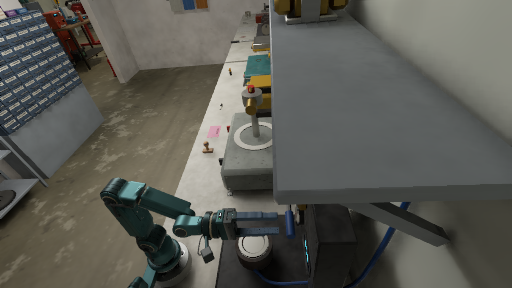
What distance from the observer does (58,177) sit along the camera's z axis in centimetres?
270.4

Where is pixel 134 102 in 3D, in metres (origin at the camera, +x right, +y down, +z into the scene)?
(-2.052, -0.701, 3.998)

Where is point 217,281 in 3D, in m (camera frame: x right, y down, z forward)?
(-0.127, 0.455, 0.783)

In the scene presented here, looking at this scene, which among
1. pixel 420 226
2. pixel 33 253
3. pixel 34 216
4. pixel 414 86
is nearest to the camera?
pixel 420 226

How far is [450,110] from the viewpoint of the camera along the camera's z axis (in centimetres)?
28.4

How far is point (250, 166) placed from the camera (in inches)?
42.07

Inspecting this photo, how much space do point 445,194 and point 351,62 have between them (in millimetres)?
288

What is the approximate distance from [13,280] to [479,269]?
2789mm

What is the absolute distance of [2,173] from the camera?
2.490 metres

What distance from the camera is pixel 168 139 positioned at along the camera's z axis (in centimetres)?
307.8

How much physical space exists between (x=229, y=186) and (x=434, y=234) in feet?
2.884

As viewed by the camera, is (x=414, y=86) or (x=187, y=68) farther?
(x=187, y=68)

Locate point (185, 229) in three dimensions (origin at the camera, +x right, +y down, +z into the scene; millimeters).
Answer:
(-174, 212, 586)

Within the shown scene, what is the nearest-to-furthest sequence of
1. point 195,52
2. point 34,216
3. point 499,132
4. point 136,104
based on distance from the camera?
point 499,132 < point 34,216 < point 136,104 < point 195,52

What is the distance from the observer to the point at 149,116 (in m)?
3.586

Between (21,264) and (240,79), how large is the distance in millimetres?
2369

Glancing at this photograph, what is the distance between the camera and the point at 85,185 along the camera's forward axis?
8.406 ft

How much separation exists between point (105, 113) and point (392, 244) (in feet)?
14.149

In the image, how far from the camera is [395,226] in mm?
307

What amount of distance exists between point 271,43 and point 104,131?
11.742 feet

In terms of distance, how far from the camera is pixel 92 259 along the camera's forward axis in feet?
6.232

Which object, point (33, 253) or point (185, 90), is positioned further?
point (185, 90)

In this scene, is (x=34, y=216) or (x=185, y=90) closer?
(x=34, y=216)
